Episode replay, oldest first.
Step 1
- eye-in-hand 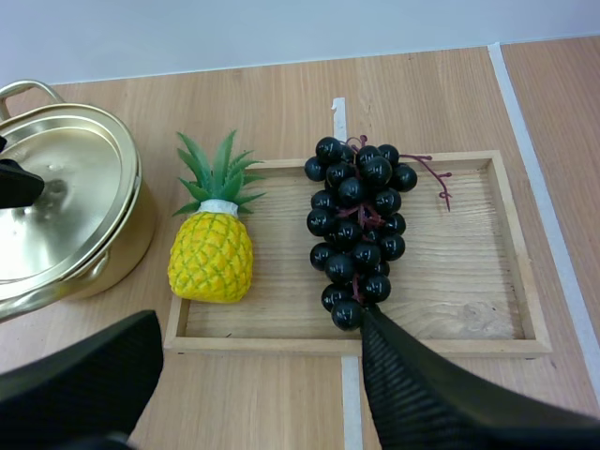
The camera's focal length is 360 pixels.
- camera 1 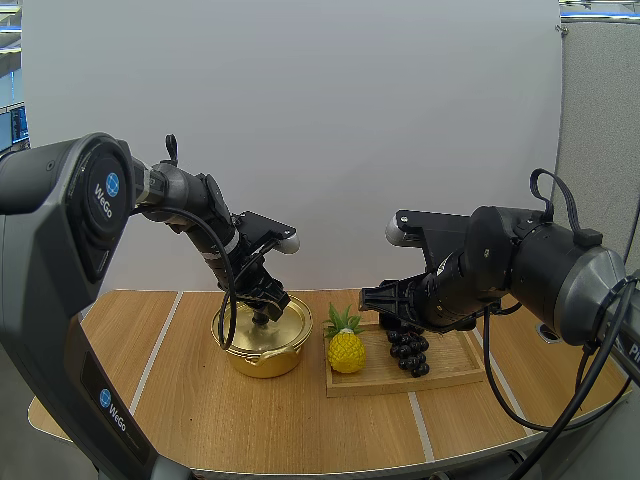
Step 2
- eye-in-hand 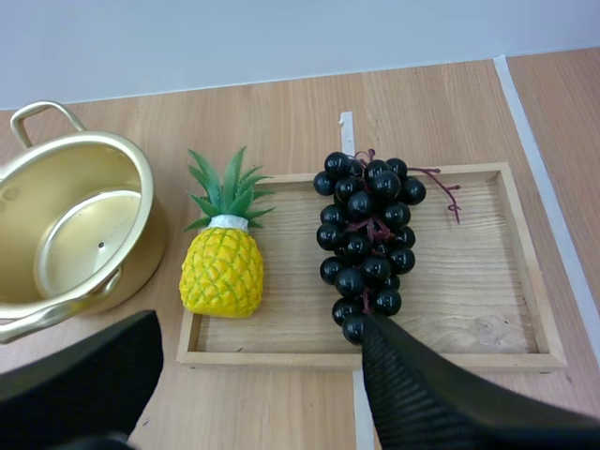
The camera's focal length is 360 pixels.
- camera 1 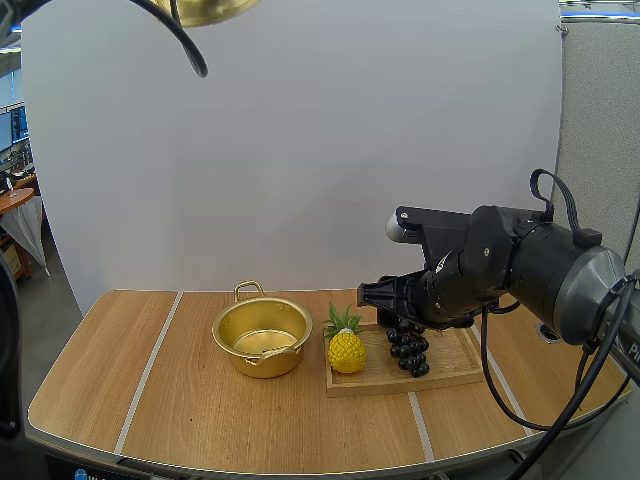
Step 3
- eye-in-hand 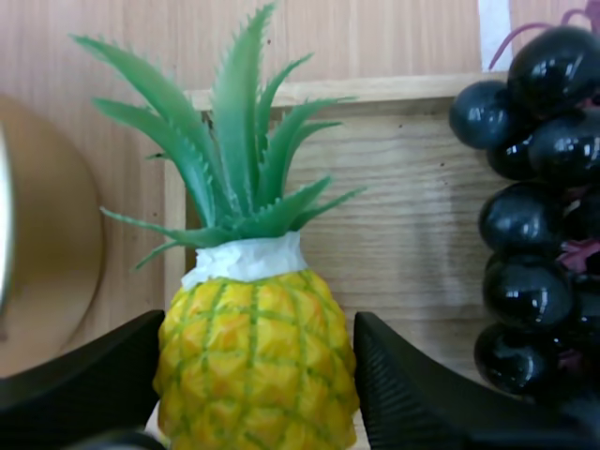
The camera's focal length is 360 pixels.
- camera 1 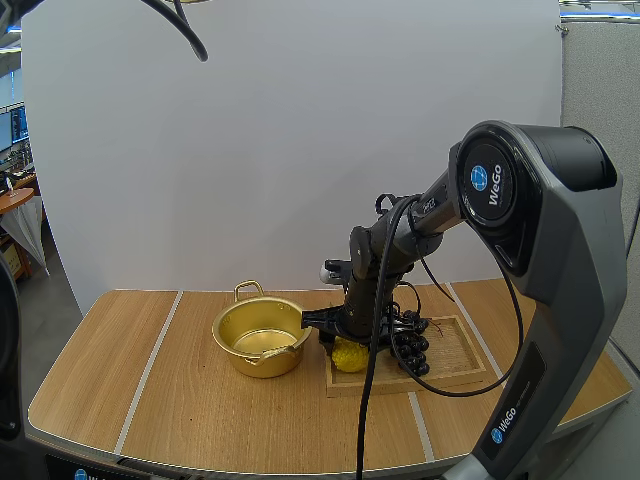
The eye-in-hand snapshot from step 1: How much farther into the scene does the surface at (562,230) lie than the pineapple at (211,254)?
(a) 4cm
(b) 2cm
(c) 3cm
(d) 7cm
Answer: (a) 4cm
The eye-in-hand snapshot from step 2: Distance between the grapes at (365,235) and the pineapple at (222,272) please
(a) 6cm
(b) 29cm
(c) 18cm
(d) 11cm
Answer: (d) 11cm
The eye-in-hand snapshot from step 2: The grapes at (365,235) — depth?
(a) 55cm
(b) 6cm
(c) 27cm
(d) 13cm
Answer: (c) 27cm
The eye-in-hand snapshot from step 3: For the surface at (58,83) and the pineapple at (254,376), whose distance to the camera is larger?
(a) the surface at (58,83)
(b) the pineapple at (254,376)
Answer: (a) the surface at (58,83)
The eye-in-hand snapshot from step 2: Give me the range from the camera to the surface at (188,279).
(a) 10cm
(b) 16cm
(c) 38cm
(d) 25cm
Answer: (d) 25cm
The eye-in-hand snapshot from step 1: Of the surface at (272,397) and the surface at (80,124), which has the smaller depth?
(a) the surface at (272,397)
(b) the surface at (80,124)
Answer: (a) the surface at (272,397)
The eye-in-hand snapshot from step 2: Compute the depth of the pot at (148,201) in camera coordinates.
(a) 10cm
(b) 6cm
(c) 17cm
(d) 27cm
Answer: (d) 27cm
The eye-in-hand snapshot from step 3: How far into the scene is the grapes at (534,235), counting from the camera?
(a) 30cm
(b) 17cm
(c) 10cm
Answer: (c) 10cm
